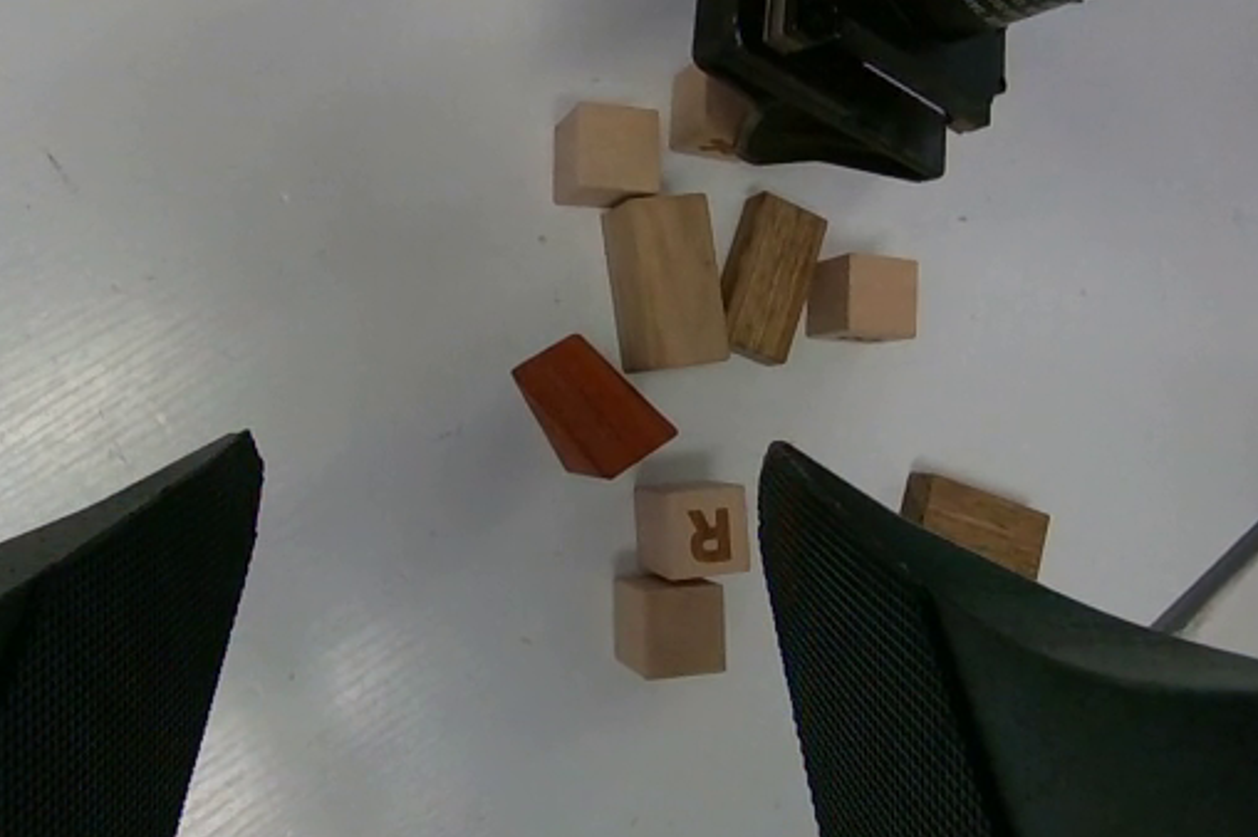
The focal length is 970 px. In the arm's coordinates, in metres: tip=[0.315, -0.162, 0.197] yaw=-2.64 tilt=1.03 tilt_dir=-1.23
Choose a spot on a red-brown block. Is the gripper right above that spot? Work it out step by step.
Red-brown block: at (602, 427)
Where the gripper would land: (379, 455)
Error right in the image ≈ 0.070 m
Error up in the image ≈ 0.011 m
Image right, in the arm's axes = (cos(yaw), sin(yaw)) = (cos(-2.64), sin(-2.64)) = (-0.877, -0.481)
Image up, in the arm's axes = (-sin(yaw), cos(yaw)) = (0.481, -0.877)
Move = error right * image right + error up * image up = 0.070 * (-0.877, -0.481) + 0.011 * (0.481, -0.877) = (-0.056, -0.043) m
New position = tip + move = (0.315, -0.162) + (-0.056, -0.043) = (0.259, -0.205) m
Length of the move = sqrt((-0.056)^2 + (-0.043)^2) = 0.071 m
Lined up (within 0.02 m)? 0.071 >= 0.02, so no
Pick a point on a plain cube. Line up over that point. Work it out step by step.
Plain cube: at (607, 142)
Where the gripper would land: (379, 455)
Error right in the image ≈ 0.070 m
Error up in the image ≈ 0.107 m
Image right, in the arm's axes = (cos(yaw), sin(yaw)) = (cos(-2.64), sin(-2.64)) = (-0.877, -0.481)
Image up, in the arm's axes = (-sin(yaw), cos(yaw)) = (0.481, -0.877)
Move = error right * image right + error up * image up = 0.070 * (-0.877, -0.481) + 0.107 * (0.481, -0.877) = (-0.010, -0.128) m
New position = tip + move = (0.315, -0.162) + (-0.010, -0.128) = (0.305, -0.290) m
Length of the move = sqrt((-0.010)^2 + (-0.128)^2) = 0.128 m
Lined up already (within 0.02 m)? 0.128 >= 0.02, so no
